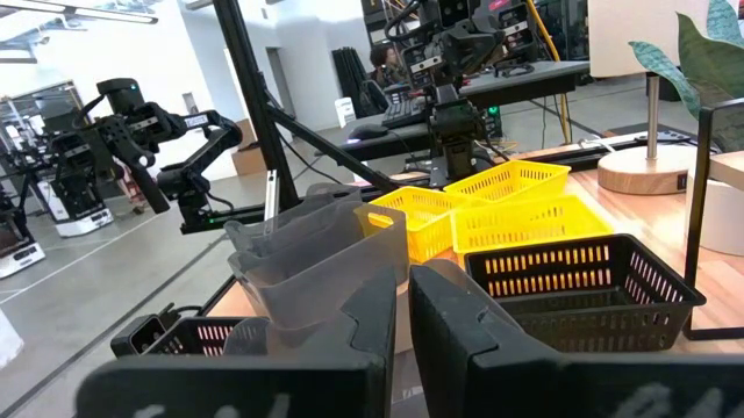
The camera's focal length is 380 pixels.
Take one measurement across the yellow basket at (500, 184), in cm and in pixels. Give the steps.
Real size ≈ 17.4 cm
Edges: (444, 187), (567, 176)
Size in the image = sqrt((567 - 444)^2 + (187 - 176)^2) = 123 px
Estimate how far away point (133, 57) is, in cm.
442.1
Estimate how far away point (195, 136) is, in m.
1.001
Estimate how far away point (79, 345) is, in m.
2.290
